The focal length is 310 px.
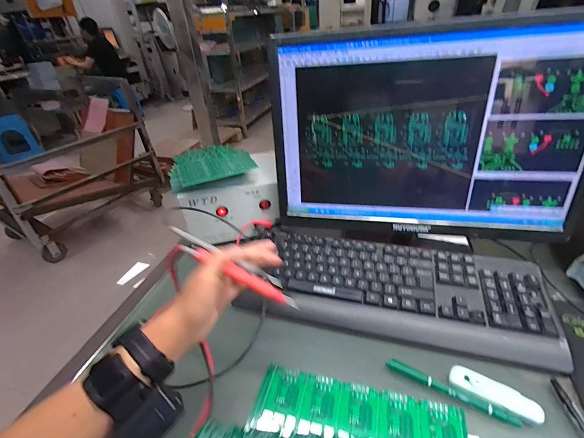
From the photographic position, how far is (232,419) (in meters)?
0.333

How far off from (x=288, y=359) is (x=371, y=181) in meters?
0.567

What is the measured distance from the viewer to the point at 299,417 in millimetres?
342

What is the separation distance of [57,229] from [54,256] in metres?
0.199

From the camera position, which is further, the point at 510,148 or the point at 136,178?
the point at 136,178

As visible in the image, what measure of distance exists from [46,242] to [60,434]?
6.690 ft

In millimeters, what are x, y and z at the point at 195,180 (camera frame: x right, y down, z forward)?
(-156, -62, 500)

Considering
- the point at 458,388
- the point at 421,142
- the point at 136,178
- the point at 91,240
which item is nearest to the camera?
the point at 458,388

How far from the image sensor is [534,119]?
39.9 centimetres

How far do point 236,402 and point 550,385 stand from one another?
356mm

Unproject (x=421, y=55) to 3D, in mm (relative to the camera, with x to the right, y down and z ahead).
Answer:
(166, -210, 395)

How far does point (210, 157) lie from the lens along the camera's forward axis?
1.909 feet

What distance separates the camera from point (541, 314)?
39.6cm

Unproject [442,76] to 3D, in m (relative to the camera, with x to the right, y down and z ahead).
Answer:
(0.454, -0.429, 0.928)

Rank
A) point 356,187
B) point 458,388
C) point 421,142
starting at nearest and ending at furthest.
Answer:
1. point 458,388
2. point 421,142
3. point 356,187

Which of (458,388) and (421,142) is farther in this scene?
(421,142)

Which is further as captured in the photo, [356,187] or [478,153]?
[356,187]

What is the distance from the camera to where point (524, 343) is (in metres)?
0.376

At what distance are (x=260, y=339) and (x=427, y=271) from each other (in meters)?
0.265

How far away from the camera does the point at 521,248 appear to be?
0.543 meters

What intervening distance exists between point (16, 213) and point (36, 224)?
12.4cm

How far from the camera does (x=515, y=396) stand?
33.2 centimetres

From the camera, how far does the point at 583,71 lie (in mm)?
366
